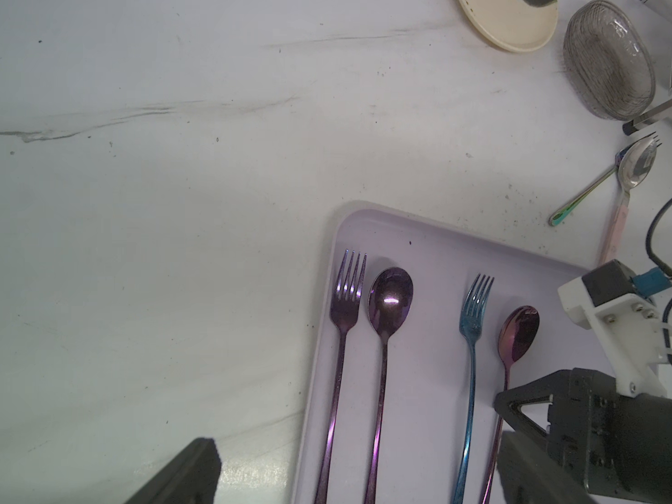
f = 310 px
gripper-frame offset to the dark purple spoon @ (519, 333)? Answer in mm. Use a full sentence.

Measured from the fingertips in gripper coordinates, the dark purple spoon @ (519, 333) lies 167mm right, 86mm down and 164mm forward.

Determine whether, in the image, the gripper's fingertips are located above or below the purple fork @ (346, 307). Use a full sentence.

In the image, the gripper's fingertips are below the purple fork @ (346, 307).

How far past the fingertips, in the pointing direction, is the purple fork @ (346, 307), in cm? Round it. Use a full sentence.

Along where the gripper points, the separation between its tips and the purple fork @ (346, 307) is 15cm.

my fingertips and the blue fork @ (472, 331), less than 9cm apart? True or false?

False.

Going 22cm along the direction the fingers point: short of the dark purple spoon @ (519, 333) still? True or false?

False.

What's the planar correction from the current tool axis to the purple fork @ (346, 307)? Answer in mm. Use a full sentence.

To center the purple fork @ (346, 307) on the tool axis, the gripper moves 7mm right and 48mm down.

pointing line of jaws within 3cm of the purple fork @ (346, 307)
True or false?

False.

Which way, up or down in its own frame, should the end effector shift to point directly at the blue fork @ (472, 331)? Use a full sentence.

In the end effector's frame, pointing straight at the blue fork @ (472, 331) requires the gripper to move down.

